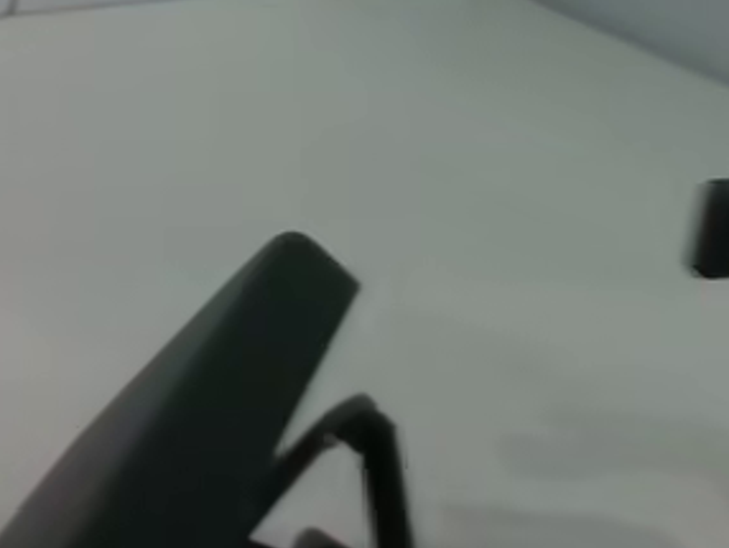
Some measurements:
Depth-wise, the case lid at x=154, y=483 or the spot at x=444, y=378: which comes first? the case lid at x=154, y=483
Report the depth value at the spot at x=618, y=488. (in cm) 39.2 centimetres
Work out how far the spot at x=388, y=388 is from the camera's viewpoint. (in cm) 40.2 centimetres
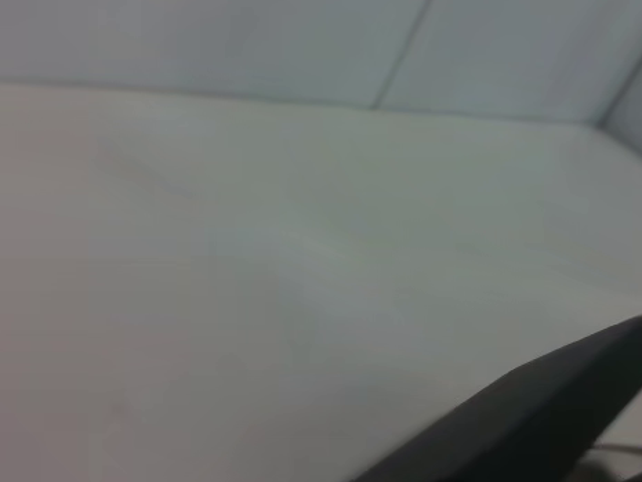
Depth-wise, the spot at x=180, y=352 or the spot at x=492, y=35: which comes first? the spot at x=180, y=352
Report the depth value at the spot at x=416, y=37. (in cm) 58.4 centimetres
Work out how far the spot at x=349, y=427 is from the camera's viewpoint. (in cm) 30.5 centimetres
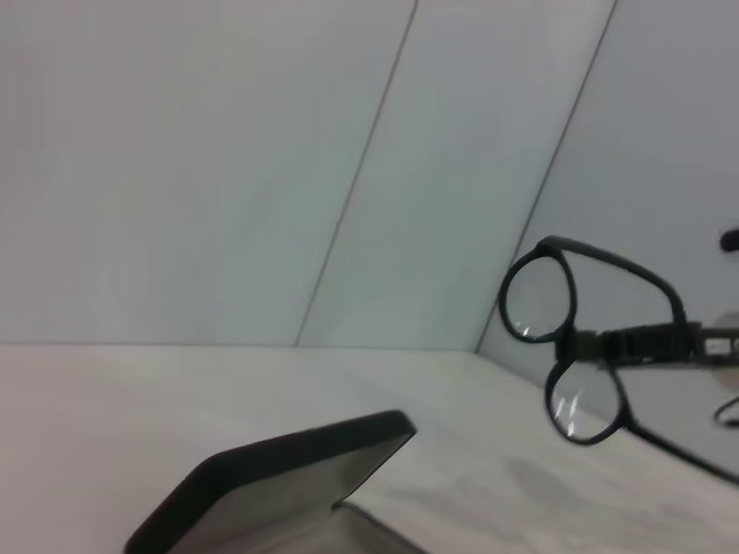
Depth-wise, the spot at x=79, y=45 or the case lid at x=288, y=466: which comes first? the case lid at x=288, y=466
Report the depth value at the spot at x=398, y=75. (in cm) 68.1 centimetres
Work out how far the spot at x=396, y=140 is from the camera's viewpoint. (in cm) 71.5 centimetres
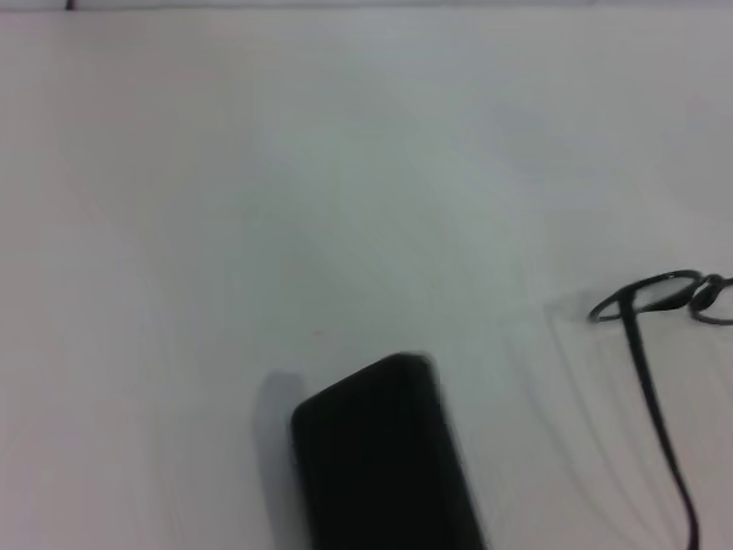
Depth-wise, the case lid at x=387, y=470 or the spot at x=478, y=297: which comes first? the case lid at x=387, y=470
Report the depth value at the spot at x=398, y=81. (in cm) 47.0 centimetres
Work out how far the spot at x=11, y=400 is from the camera's viewpoint. (in cm) 29.2 centimetres
